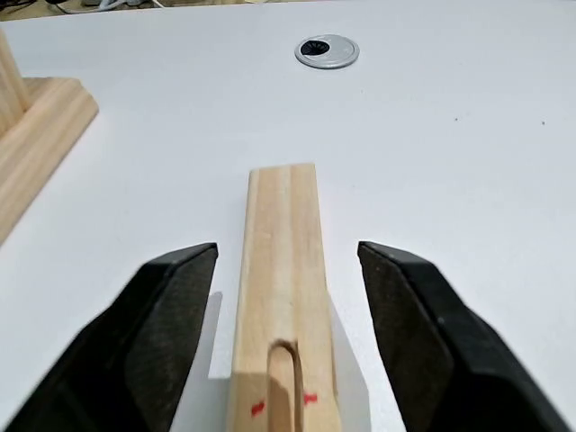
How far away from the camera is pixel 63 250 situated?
14.3cm

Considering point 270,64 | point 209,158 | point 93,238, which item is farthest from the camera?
point 270,64

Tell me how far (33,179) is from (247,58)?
18.9cm

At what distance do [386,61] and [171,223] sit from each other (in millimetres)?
235

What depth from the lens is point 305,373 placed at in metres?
0.093

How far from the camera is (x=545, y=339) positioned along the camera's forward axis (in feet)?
0.399

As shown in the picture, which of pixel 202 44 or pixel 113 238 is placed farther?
pixel 202 44

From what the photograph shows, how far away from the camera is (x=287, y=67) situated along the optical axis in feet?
0.789

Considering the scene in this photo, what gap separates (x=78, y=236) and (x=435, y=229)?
195 millimetres

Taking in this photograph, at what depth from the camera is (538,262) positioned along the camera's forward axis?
14.3 centimetres

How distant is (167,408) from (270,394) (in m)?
0.035

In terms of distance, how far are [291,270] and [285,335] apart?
0.026 meters

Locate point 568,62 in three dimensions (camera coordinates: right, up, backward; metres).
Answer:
(0.277, 0.167, -0.260)

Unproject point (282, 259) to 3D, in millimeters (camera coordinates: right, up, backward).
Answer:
(-3, -12, -117)

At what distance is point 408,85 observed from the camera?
0.228 m

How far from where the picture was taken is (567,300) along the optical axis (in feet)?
0.432

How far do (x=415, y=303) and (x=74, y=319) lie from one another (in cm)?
14.2

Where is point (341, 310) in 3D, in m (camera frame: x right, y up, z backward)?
(0.025, -0.037, -0.129)

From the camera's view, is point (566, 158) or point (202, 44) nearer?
point (566, 158)

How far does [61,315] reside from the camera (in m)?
0.124

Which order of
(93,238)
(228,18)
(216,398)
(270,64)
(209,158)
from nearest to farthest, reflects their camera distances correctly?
(216,398) → (93,238) → (209,158) → (270,64) → (228,18)

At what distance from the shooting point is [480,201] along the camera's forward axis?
0.164m

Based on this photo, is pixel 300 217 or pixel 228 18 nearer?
pixel 300 217
